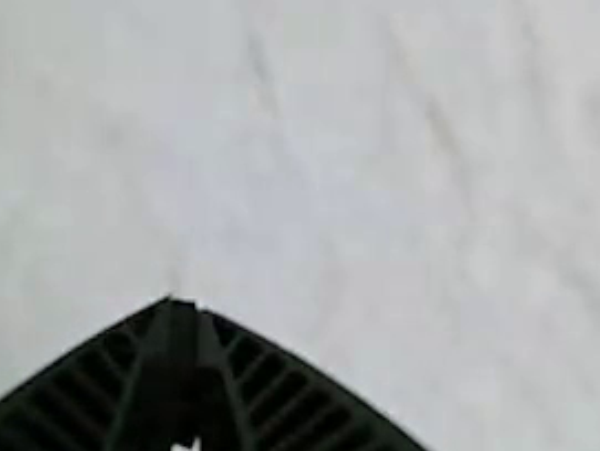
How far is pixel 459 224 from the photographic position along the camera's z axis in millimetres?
195

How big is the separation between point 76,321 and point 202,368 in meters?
0.087

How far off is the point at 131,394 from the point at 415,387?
10.3cm

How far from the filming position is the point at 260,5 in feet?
0.596

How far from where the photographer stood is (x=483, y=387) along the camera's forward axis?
0.206 metres

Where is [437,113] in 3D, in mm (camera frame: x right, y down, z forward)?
(26, -21, 188)

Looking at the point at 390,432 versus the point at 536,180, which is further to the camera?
the point at 536,180

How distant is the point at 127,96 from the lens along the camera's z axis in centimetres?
18.6

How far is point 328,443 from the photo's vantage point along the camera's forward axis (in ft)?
0.345

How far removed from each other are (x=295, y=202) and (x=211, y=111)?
0.94 inches

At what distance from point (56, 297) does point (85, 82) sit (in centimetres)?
4.4

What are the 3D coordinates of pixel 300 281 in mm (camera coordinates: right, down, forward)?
(0, 11, 198)

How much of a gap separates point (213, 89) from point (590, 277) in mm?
82

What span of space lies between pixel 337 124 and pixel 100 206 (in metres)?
0.049

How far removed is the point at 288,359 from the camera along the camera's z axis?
0.394ft

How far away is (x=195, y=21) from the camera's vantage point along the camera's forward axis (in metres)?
0.182

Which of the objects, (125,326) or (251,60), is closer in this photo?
(125,326)

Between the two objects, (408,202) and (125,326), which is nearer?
(125,326)

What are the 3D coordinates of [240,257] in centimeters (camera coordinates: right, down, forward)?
(-1.2, 0.6, 19.6)

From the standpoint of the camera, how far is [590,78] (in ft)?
0.614

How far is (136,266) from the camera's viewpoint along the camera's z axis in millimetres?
196
